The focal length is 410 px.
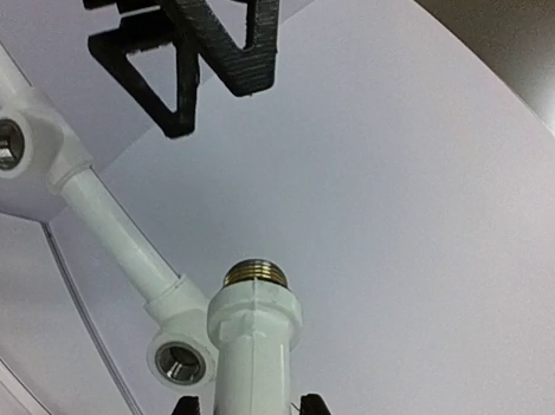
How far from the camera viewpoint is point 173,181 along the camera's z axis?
2.553ft

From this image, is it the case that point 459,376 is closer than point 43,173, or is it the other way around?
point 43,173

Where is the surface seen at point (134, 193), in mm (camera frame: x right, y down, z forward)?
(-291, -29, 794)

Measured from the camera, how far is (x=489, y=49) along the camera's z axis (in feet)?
2.461

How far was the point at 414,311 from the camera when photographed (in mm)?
628

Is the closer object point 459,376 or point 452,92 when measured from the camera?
point 459,376

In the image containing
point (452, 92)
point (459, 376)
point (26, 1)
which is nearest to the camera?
point (26, 1)

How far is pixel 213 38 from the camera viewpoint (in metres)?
0.125

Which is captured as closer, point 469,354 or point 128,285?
point 469,354

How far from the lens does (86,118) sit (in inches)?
26.68

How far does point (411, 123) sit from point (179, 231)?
18.53 inches

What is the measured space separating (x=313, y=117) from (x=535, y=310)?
1.717 ft

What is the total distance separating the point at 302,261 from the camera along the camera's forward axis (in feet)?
2.261

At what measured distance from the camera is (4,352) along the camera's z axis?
48.7 centimetres

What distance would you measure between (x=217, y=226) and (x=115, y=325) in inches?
11.46

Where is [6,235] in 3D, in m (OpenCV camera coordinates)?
(-0.520, 0.056, 0.663)

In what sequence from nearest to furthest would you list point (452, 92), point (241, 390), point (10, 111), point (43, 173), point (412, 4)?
point (241, 390)
point (10, 111)
point (43, 173)
point (452, 92)
point (412, 4)

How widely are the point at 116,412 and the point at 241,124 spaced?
0.584 m

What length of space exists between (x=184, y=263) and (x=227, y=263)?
0.087m

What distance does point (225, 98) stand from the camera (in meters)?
0.789

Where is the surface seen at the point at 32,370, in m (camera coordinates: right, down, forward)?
(-0.376, 0.255, 0.517)

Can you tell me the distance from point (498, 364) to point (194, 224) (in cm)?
59.7

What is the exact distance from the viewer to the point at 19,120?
0.182 m
